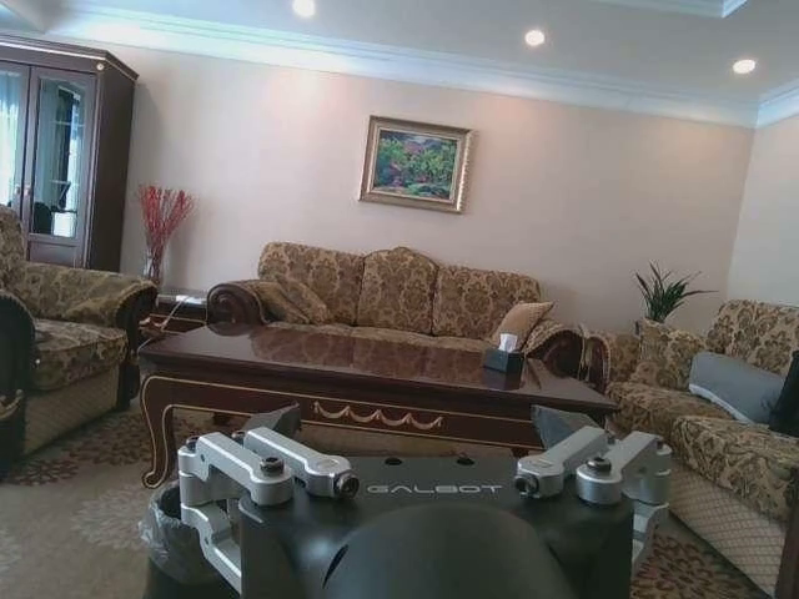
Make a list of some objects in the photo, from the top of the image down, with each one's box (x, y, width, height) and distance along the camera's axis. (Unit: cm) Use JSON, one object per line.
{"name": "dark wooden cabinet", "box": [0, 36, 137, 235], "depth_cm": 328.0}
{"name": "framed painting", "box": [360, 116, 113, 97], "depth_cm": 368.3}
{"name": "vase with red branches", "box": [139, 185, 56, 101], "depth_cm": 357.7}
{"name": "brown floral sofa", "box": [0, 206, 157, 272], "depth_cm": 191.1}
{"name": "brown floral sofa", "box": [207, 242, 375, 125], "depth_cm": 345.0}
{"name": "green potted plant", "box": [635, 263, 77, 59], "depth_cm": 351.7}
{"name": "floral throw pillow", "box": [275, 273, 57, 51], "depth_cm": 302.6}
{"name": "wooden side table", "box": [140, 287, 67, 54], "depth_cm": 292.9}
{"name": "brown floral sofa", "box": [600, 301, 199, 296], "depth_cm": 156.5}
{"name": "floral throw pillow", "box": [487, 302, 66, 47], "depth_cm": 311.2}
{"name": "floral throw pillow", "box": [630, 321, 77, 70], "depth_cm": 244.7}
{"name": "black tissue box", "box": [483, 348, 41, 28], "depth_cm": 202.1}
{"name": "gray cushion", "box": [689, 352, 95, 71], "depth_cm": 197.9}
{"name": "patterned carpet", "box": [0, 408, 764, 191], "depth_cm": 148.9}
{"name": "trash bin with plastic bag", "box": [140, 482, 98, 117], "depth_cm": 108.9}

